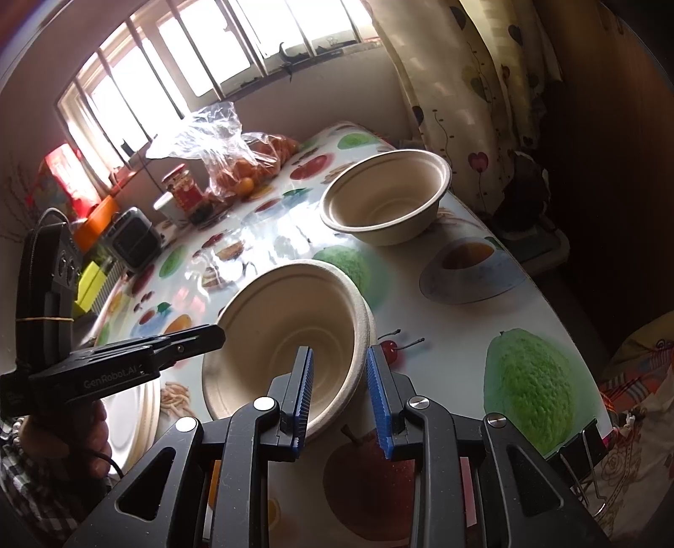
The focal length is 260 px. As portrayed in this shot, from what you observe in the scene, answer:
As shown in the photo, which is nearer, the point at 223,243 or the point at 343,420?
the point at 343,420

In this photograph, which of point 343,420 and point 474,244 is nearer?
point 343,420

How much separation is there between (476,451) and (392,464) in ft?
0.30

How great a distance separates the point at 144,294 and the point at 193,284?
179mm

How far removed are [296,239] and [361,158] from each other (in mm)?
192

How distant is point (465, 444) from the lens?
0.06 m

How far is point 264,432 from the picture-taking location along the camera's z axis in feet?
0.23

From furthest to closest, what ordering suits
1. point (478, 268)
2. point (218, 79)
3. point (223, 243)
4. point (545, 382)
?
point (218, 79)
point (223, 243)
point (478, 268)
point (545, 382)

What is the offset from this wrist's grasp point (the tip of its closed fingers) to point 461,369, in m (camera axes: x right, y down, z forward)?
(0.081, 0.018, 0.021)

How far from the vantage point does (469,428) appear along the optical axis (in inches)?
2.64

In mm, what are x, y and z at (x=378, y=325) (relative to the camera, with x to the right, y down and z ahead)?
(33, 31, 199)

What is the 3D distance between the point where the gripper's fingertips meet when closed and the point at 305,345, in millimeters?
76

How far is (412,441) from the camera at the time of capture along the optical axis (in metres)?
0.07

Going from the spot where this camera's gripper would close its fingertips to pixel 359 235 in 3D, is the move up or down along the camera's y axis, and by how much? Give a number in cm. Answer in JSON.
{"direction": "up", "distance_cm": 8.0}

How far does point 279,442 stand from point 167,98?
89.9 cm

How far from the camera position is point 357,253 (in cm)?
26.0

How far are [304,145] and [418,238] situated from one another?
0.50 meters

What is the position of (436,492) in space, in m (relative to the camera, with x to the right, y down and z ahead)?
(0.023, 0.047, 0.042)

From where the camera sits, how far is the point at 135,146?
1.912 ft

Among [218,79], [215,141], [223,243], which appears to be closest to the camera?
[223,243]

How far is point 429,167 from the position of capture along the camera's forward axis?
227 mm

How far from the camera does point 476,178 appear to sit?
423 mm

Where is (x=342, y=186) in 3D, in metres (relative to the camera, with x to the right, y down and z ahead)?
(0.007, -0.110, 0.270)

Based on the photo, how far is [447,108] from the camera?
0.37m

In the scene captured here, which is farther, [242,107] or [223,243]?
[242,107]

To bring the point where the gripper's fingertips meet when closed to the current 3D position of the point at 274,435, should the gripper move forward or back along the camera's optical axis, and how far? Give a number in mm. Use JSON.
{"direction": "back", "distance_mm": 61}

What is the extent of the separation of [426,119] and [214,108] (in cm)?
47.2
